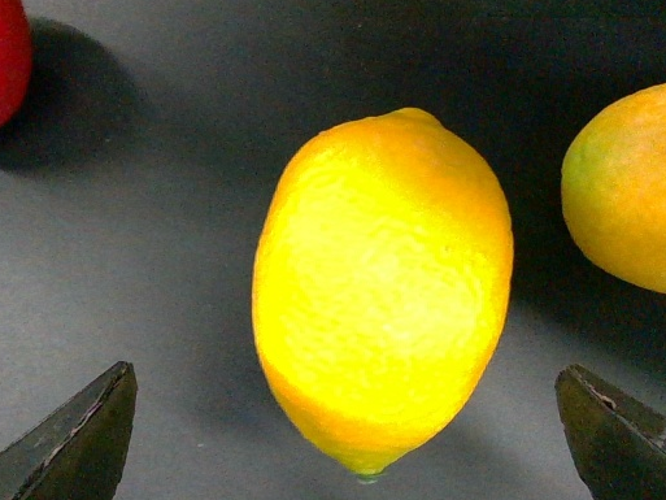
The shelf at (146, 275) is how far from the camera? 17.2 cm
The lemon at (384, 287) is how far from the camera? 10.2 cm
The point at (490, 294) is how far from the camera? 10.9 cm
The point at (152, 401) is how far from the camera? 16.5 cm
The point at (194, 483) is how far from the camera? 16.2 cm
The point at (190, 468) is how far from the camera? 16.2 cm
